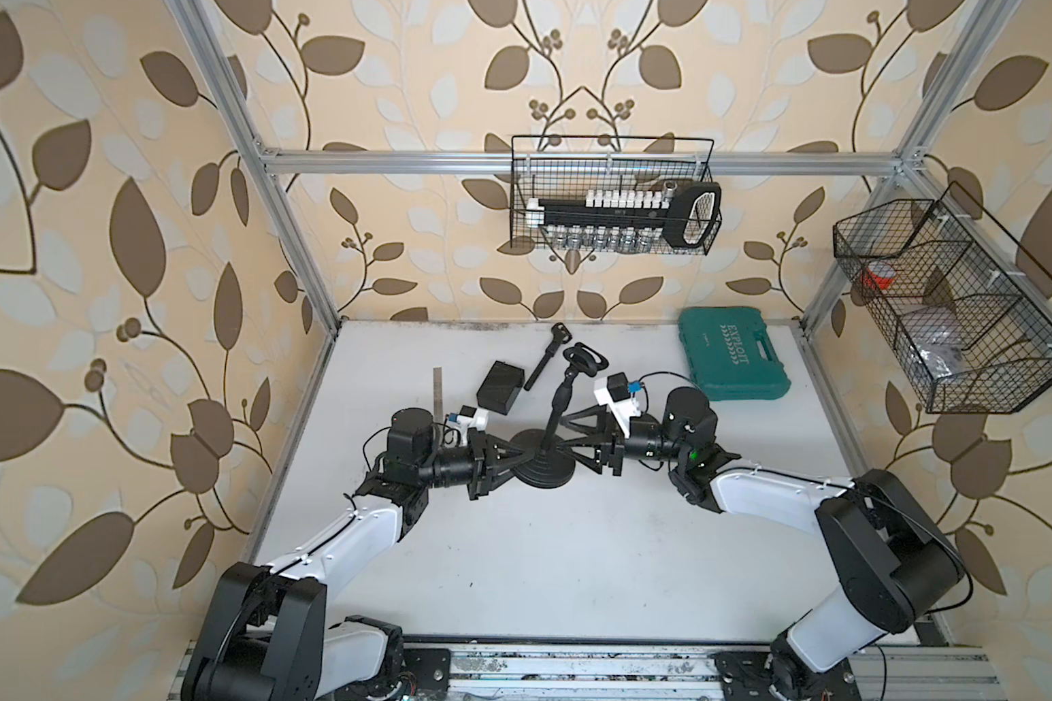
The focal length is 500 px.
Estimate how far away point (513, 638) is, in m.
0.793
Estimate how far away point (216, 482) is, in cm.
84.7
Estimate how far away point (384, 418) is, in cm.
68.0
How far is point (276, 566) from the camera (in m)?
0.464
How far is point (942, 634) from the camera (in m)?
0.834
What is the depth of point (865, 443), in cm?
107.4
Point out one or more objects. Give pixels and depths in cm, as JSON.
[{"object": "aluminium frame rail", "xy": [478, 672], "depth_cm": 76.6}, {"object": "plastic bag in basket", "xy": [940, 342], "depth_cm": 75.4}, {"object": "small black box", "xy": [498, 393], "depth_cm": 104.8}, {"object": "red item in basket", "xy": [878, 273], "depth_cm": 89.0}, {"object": "green tool case", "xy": [731, 348], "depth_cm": 110.7}, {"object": "socket set rack", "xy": [687, 215], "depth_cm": 85.1}]
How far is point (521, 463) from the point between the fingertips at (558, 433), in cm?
7.3
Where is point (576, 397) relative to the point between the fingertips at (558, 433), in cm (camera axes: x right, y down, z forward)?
2.4, -5.9, -6.3
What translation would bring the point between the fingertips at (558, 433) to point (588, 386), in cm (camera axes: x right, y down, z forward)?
4.1, -7.5, -6.5
